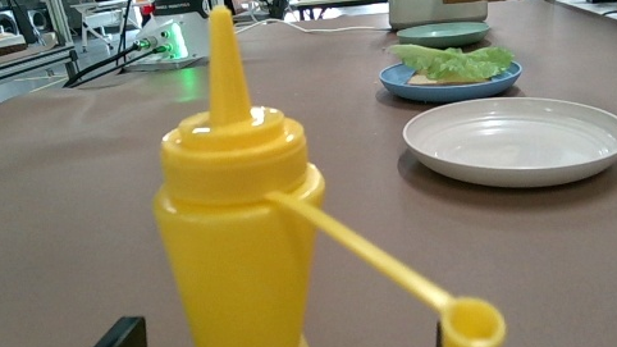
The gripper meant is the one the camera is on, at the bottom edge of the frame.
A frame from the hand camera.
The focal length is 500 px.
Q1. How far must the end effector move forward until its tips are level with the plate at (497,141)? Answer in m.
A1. 0.326m

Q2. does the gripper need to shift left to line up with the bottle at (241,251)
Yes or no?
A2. Yes

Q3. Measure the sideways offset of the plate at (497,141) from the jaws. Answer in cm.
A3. Right: 17.9cm

